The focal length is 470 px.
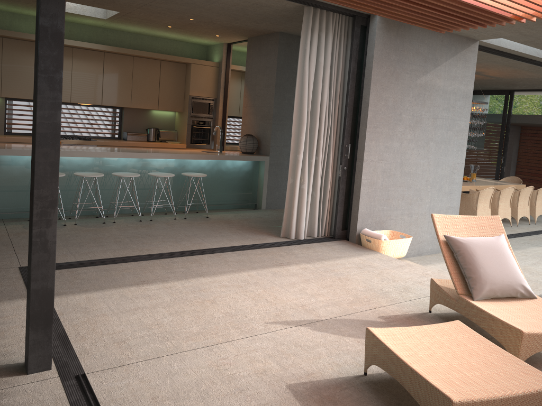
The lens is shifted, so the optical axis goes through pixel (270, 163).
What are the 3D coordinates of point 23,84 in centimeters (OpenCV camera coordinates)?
(-406, -130, 767)

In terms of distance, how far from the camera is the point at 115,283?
4051 mm

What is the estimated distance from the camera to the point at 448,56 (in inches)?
265

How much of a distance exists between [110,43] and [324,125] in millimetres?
4895

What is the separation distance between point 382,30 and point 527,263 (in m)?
4.14

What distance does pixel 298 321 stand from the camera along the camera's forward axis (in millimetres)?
3578

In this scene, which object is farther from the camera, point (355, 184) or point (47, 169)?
point (355, 184)

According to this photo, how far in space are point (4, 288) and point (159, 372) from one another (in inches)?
69.9

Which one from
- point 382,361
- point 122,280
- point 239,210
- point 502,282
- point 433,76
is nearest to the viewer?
point 382,361

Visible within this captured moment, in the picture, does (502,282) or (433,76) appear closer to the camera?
(502,282)

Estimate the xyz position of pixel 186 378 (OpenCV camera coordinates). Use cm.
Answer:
(-48, 123, 268)

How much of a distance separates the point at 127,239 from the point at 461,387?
13.3 feet

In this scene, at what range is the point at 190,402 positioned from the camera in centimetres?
246

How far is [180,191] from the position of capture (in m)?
7.16

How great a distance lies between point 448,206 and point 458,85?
1.83 metres

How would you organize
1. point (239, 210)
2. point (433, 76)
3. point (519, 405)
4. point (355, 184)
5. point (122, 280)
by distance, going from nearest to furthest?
1. point (519, 405)
2. point (122, 280)
3. point (355, 184)
4. point (433, 76)
5. point (239, 210)

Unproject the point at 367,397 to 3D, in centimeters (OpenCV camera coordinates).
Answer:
(54, 132, 263)

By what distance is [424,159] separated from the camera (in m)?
6.69

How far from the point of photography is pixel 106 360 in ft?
9.18

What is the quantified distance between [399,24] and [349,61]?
0.79m

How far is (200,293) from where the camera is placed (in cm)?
397

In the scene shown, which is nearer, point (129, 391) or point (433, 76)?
point (129, 391)

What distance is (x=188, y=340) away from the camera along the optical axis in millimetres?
3137
